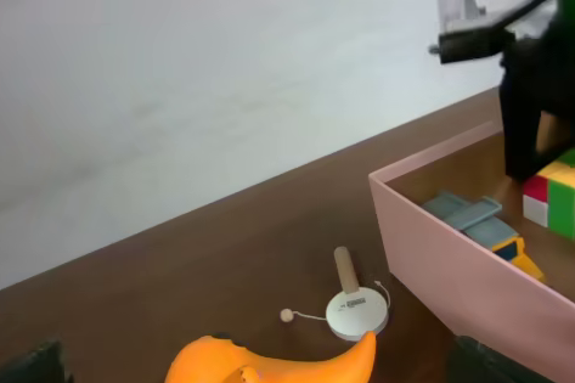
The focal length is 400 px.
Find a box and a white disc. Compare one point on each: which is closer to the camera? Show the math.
Box: pixel (565, 326), depth ≈ 17.6 cm
White disc: pixel (358, 310), depth ≈ 32.3 cm
Comparison: 17.6 < 32.3
Closer: box
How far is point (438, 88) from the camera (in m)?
0.63
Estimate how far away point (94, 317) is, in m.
0.47
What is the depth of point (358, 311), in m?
0.32
